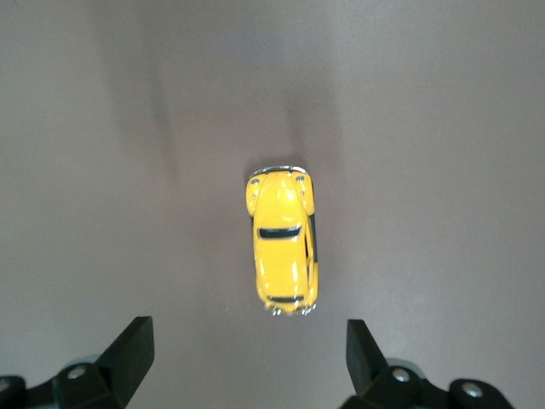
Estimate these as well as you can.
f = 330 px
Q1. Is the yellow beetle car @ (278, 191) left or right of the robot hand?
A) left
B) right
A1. B

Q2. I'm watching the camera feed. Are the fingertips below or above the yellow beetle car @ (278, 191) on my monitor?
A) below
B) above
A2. A

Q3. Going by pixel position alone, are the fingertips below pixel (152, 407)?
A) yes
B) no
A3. B

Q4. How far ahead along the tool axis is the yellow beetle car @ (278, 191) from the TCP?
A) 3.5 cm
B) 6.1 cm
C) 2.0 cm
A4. B

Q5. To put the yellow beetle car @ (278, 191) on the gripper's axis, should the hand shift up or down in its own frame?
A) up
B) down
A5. A

